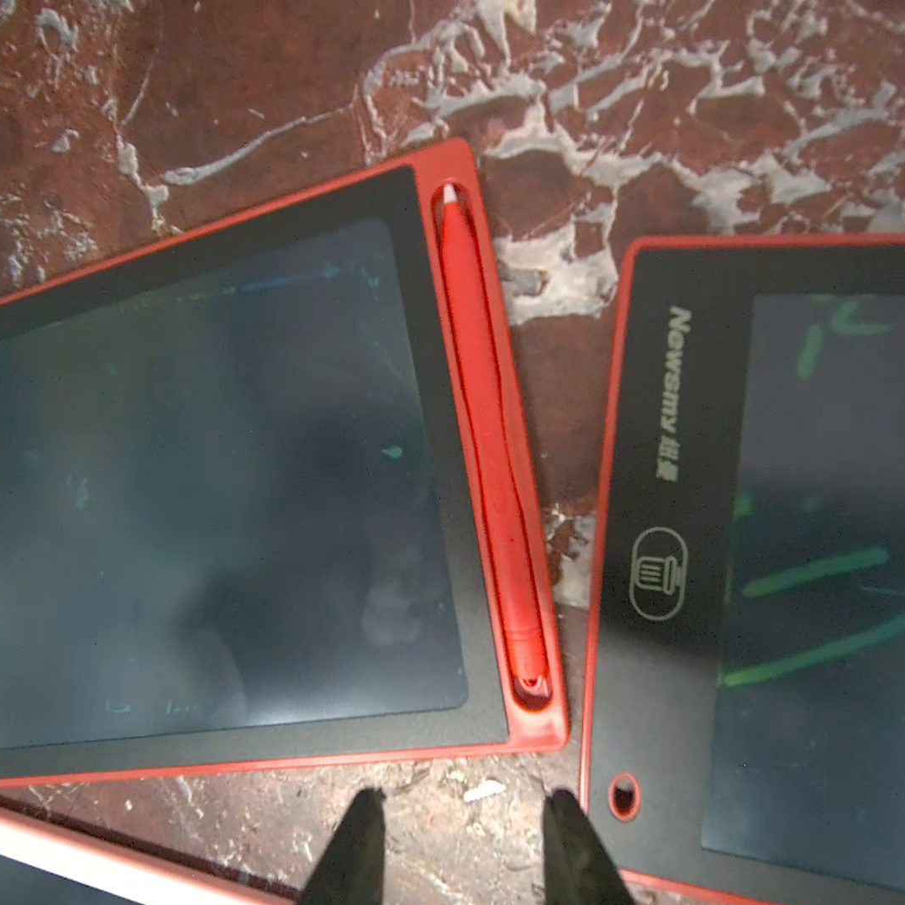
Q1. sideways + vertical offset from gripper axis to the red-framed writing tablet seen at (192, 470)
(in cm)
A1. Move the gripper 7.9 cm left and 2.1 cm up.

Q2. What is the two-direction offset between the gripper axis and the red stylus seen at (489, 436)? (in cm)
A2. The sideways and vertical offset from the gripper's axis to the red stylus seen at (489, 436) is 0.6 cm right and 3.6 cm up.

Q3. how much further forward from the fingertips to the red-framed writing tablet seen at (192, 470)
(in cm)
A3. I'd say 8.7 cm.

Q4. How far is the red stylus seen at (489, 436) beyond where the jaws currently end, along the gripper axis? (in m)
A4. 0.072 m along the approach axis.

